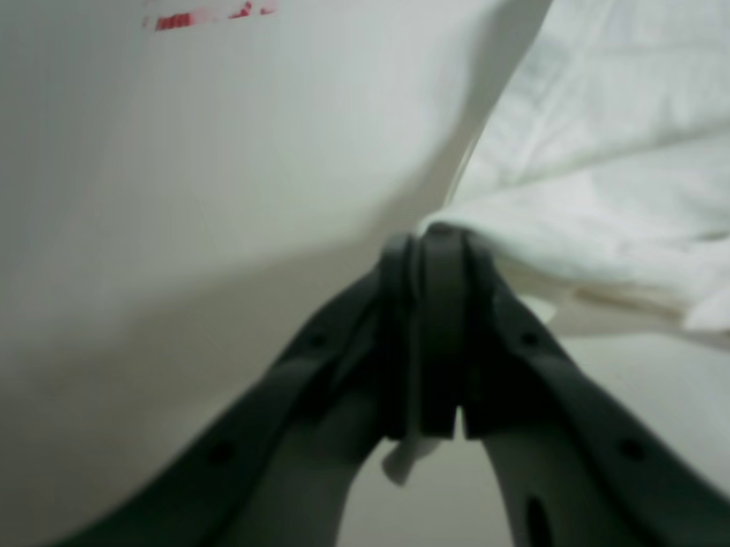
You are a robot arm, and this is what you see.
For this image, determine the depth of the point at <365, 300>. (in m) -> 0.097 m
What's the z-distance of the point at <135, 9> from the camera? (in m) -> 0.310 m
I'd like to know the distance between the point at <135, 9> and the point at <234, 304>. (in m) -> 0.200 m
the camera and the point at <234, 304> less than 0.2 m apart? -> no
